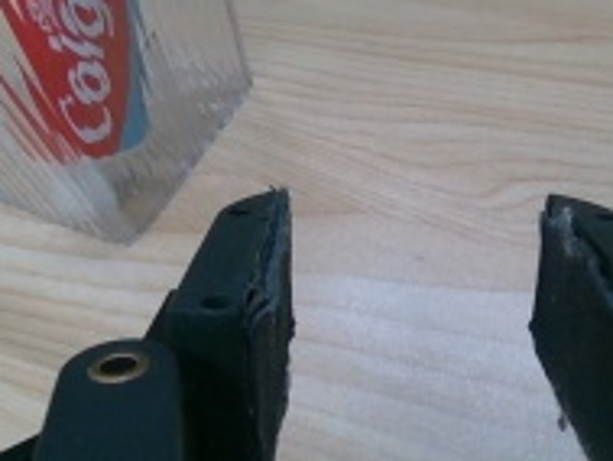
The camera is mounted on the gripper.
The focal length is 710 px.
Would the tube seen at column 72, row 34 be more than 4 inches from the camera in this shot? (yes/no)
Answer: Yes.
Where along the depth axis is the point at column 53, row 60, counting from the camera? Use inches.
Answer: Roughly 7 inches.
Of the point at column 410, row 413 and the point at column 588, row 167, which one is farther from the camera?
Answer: The point at column 588, row 167.
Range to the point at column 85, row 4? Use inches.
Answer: Roughly 7 inches.
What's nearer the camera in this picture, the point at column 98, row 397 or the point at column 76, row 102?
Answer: The point at column 98, row 397.
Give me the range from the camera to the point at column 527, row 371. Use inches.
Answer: Roughly 7 inches.
